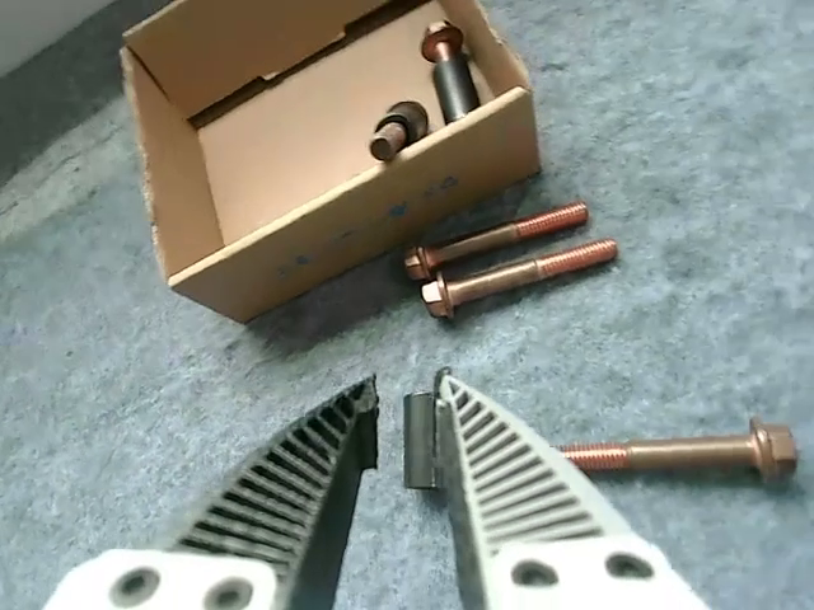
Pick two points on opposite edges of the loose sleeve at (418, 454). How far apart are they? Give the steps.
Actual size ≈ 3.2 cm
Edge pixels: (418, 394), (419, 488)
Size in pixels = sqrt((419 - 418)^2 + (488 - 394)^2) = 94 px
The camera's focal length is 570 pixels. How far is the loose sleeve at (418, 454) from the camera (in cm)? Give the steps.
Distance from the camera = focal length * actual size / size in pixels = 570 * 3.2 / 94 = 19.4 cm
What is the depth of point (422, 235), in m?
0.249
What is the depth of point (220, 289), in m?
0.232
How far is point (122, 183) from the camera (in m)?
0.328
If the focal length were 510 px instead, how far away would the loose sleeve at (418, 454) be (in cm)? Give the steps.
Distance from the camera = focal length * actual size / size in pixels = 510 * 3.2 / 94 = 17.4 cm
